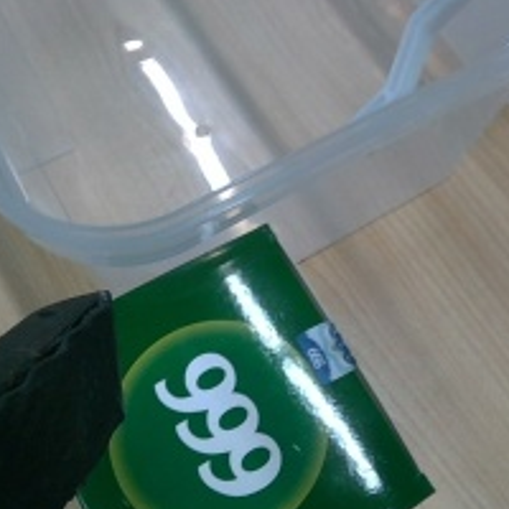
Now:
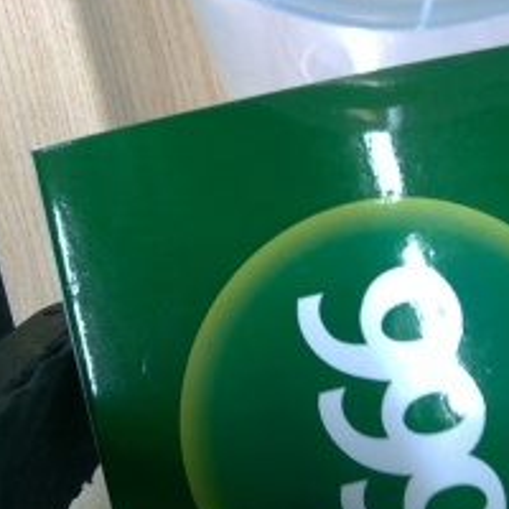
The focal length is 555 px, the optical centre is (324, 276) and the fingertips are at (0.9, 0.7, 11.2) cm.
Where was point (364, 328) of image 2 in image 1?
[189, 388]
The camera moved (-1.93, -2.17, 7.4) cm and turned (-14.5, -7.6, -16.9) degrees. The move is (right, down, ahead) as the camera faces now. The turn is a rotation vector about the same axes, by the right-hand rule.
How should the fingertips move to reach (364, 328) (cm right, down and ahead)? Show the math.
In image 1: (189, 388)
Lens distortion: small
With the camera's turn undone = (189, 388) rotated by (14.5, 7.6, 16.9) degrees = (260, 215)
Disparity in y = 215 - 328 = -113 px
Pixels from centre = 215 - 276 = -61 px
Depth = (focal length * move down - pixels from centre * move ahead) / disparity = (555 * (-2.17) - (-61) * 7.4) / (-113) = (-1204.35 - (-451.4)) / (-113) = -752.95 / (-113) = 6.7 cm
Right of the camera = (x - centre x) * depth / focal length = (364 - 324) * 6.7 / 555 = 0.5 cm
Down from the camera = (y - centre y) * depth / focal length = (328 - 276) * 6.7 / 555 = 0.6 cm
Offset = (right, down, depth) - fingertips = (0.5, 0.6, 6.7) - (0.9, 0.7, 11.2) = (-0.4, -0.1, -4.5) cm
Between the fingers? maybe
